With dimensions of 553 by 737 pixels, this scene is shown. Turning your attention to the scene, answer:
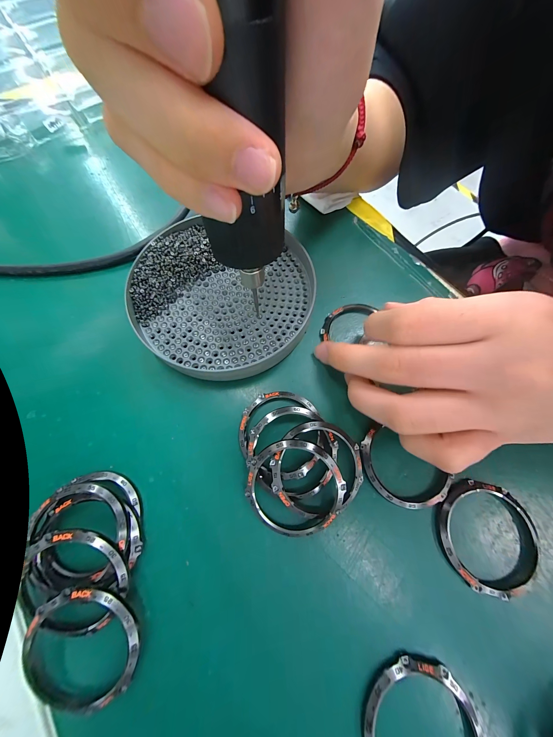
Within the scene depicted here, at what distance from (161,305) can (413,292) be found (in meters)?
0.171

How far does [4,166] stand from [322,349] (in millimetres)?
320

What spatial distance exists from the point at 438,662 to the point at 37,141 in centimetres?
44.5

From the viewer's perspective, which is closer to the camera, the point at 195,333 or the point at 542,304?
the point at 542,304

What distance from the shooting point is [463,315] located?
94mm

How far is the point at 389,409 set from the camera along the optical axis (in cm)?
10.7

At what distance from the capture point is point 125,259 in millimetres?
174

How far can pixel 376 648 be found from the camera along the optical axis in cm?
11.7

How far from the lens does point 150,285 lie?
15.3 centimetres

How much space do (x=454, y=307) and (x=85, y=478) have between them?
0.629 feet

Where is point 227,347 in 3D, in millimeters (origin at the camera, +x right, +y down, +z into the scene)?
(-30, -12, 147)

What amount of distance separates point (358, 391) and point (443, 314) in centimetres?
4.9

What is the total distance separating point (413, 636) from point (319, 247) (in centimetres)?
23.8

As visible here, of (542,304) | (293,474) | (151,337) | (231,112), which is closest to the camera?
(231,112)

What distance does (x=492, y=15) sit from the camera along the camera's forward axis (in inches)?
5.27

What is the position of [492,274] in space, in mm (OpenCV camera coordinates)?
(221, -96, 248)

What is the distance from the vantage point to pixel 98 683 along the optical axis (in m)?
0.102

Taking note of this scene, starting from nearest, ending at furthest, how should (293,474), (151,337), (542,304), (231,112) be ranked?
1. (231,112)
2. (542,304)
3. (293,474)
4. (151,337)

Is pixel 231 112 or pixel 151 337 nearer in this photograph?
pixel 231 112

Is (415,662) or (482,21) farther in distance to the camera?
(482,21)

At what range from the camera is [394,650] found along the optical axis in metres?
0.109

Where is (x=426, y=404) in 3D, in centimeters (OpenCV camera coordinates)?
(6.3, 1.5, 10.2)

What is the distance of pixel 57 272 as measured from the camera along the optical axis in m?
0.169
